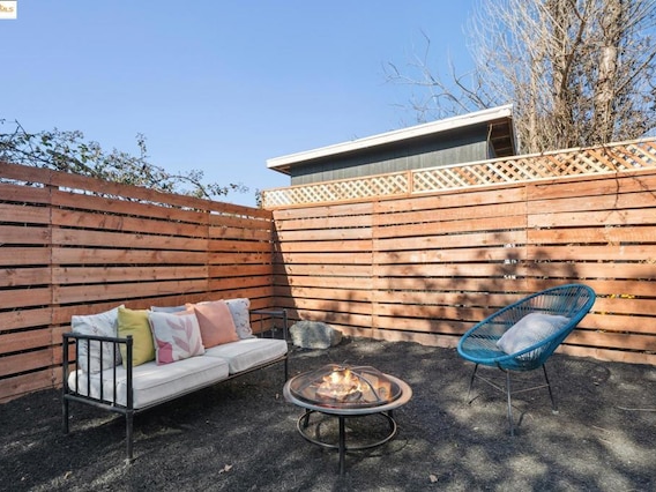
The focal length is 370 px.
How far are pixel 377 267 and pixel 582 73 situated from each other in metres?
4.65

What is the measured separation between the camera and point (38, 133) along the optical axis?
11.7 feet

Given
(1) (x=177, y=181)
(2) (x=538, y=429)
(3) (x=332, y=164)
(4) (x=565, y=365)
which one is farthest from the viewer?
(3) (x=332, y=164)

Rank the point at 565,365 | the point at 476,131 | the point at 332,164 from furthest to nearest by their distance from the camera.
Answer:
the point at 332,164
the point at 476,131
the point at 565,365

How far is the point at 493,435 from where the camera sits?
2.50 m

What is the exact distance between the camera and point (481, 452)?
2.30 m

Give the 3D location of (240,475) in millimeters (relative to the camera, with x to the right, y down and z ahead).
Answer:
(-481, 1266, 2051)

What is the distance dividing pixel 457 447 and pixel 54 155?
14.5ft

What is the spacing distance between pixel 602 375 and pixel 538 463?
6.47ft

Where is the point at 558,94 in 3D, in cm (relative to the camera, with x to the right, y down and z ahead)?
(382, -252, 614)

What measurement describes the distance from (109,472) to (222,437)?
26.3 inches

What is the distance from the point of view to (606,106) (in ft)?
18.6

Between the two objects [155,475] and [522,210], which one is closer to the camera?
[155,475]

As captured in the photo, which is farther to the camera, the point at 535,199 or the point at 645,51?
the point at 645,51

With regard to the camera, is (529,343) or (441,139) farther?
(441,139)

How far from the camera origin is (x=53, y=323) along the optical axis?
331 cm

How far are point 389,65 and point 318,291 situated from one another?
14.0 feet

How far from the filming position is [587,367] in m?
3.74

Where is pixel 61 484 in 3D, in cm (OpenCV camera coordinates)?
(-140, 126, 196)

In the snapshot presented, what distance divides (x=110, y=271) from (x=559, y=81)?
7.14 meters

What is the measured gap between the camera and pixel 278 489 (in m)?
1.92

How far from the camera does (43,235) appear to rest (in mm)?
3264

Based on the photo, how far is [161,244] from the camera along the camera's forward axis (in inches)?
169
